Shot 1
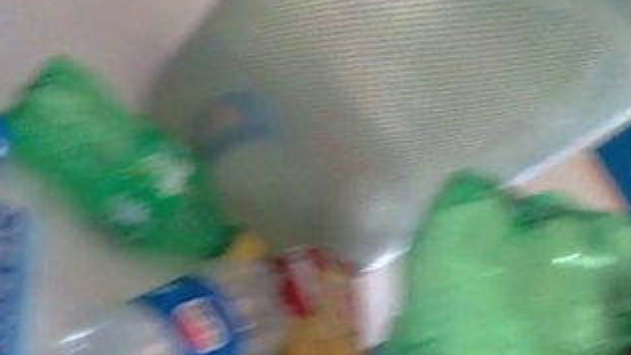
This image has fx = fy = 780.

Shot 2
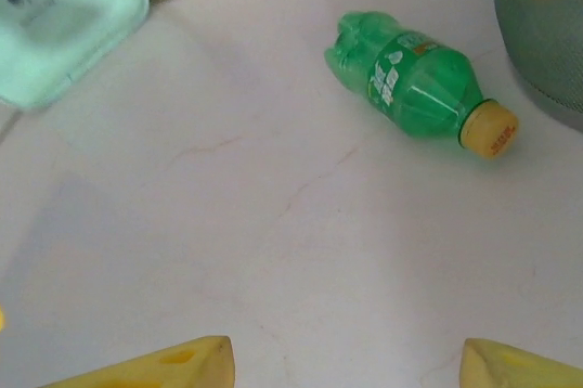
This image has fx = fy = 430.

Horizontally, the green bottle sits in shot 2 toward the right.
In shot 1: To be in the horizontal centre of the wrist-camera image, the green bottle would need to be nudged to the right.
